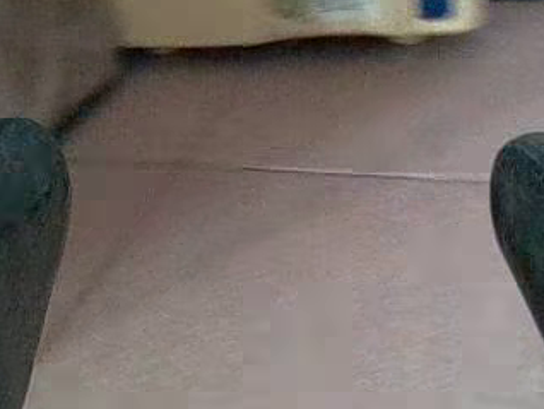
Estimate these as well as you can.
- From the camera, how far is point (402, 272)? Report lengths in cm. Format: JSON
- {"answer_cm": 25.6}
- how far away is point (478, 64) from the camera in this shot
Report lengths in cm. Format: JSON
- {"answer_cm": 37.6}
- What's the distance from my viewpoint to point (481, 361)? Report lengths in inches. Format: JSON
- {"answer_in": 8.7}
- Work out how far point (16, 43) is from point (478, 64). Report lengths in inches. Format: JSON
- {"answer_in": 9.5}
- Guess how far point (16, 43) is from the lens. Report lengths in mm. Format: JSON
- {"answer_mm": 325}
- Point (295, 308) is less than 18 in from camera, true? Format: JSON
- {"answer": true}
